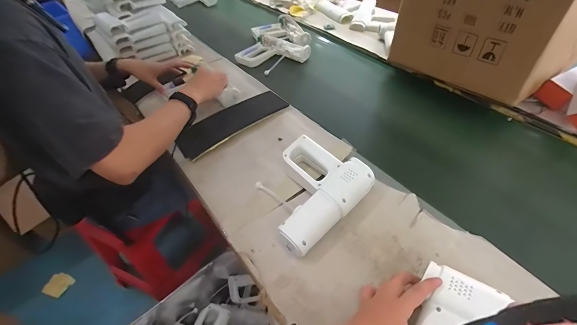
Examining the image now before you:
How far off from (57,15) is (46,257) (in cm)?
161.9

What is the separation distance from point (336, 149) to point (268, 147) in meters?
0.172

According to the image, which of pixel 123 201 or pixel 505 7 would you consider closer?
pixel 505 7

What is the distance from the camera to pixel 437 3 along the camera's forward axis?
0.699 meters

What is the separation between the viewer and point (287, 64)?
1.001 meters

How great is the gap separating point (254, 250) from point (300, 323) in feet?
0.468

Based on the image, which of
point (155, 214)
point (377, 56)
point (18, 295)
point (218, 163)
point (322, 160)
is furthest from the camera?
point (18, 295)

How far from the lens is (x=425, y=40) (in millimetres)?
759

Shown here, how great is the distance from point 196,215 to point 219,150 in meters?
0.711

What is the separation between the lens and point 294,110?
31.00 inches

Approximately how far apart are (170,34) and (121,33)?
0.172 metres

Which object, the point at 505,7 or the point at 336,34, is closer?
the point at 505,7

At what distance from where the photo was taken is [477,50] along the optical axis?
2.224 feet

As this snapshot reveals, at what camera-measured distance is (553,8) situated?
0.555 metres

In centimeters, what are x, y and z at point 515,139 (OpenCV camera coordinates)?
(59.5, -6.0, 73.9)

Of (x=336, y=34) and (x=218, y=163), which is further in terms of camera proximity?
(x=336, y=34)

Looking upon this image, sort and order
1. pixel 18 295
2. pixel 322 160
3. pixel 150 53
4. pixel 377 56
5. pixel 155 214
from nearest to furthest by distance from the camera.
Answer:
pixel 322 160
pixel 155 214
pixel 377 56
pixel 150 53
pixel 18 295

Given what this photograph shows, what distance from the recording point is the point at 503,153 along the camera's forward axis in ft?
2.451

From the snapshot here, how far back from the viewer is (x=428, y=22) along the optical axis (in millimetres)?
733

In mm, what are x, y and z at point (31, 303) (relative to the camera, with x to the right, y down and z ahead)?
(-1081, 593, 1188)

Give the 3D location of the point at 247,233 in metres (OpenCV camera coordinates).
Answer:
(-0.079, 0.135, 0.540)

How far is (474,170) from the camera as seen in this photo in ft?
2.540

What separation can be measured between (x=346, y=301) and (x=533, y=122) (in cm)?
68.3
